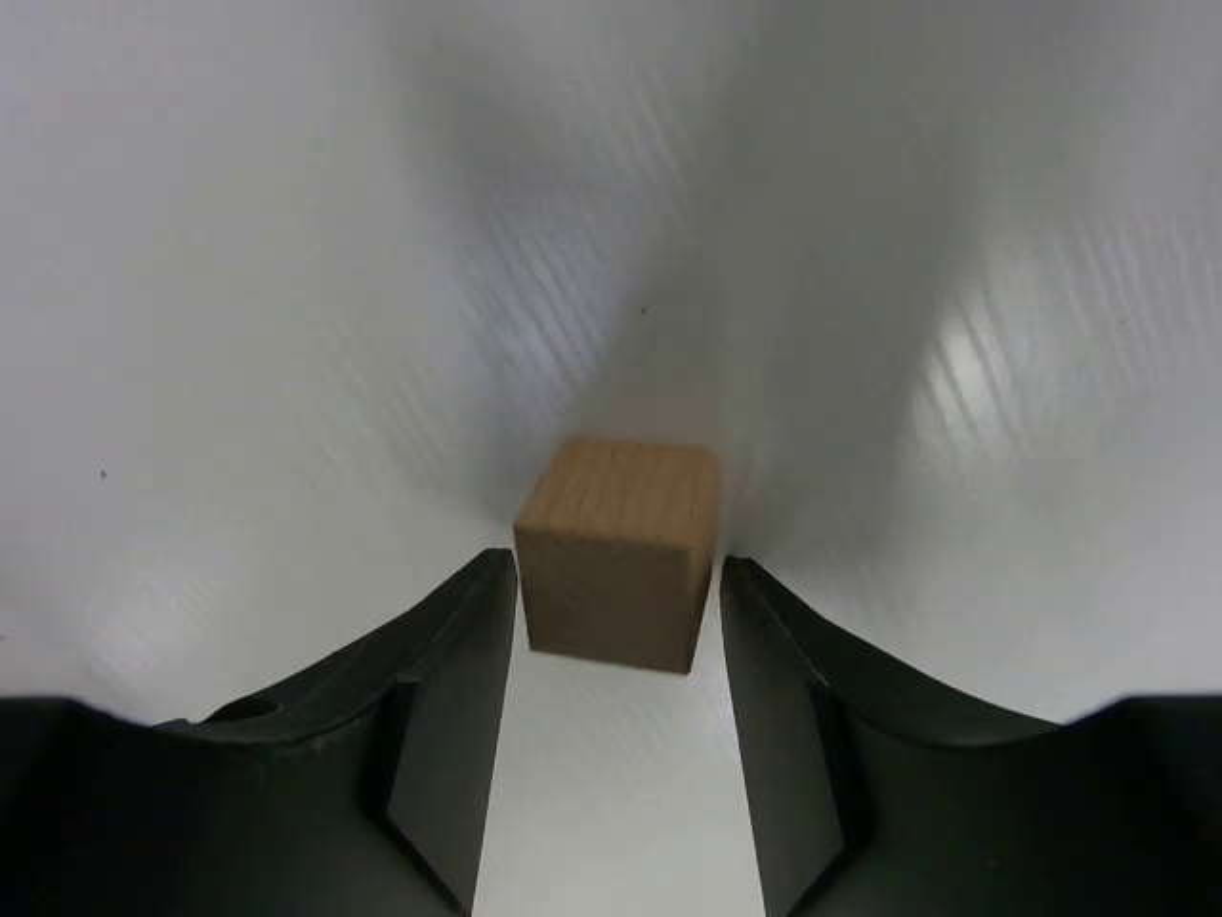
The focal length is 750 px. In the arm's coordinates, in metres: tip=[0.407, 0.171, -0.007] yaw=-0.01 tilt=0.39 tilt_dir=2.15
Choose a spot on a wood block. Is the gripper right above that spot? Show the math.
Wood block: pixel (617, 524)
Spot straight below the gripper: (610, 577)
Offset right in the image: about 0.005 m
Offset up in the image: about 0.023 m
Image right, in the arm's axes = (cos(yaw), sin(yaw)) = (cos(-0.01), sin(-0.01)) = (1.000, -0.010)
Image up, in the arm's axes = (-sin(yaw), cos(yaw)) = (0.010, 1.000)
Move = offset right * image right + offset up * image up = 0.005 * (1.000, -0.010) + 0.023 * (0.010, 1.000) = (0.005, 0.023) m
Target = tip + move = (0.407, 0.171) + (0.005, 0.023) = (0.412, 0.194) m
Distance to move = sqrt(0.005^2 + 0.023^2) = 0.024 m
Lined up (within 0.02 m)? 0.024 >= 0.02, so no
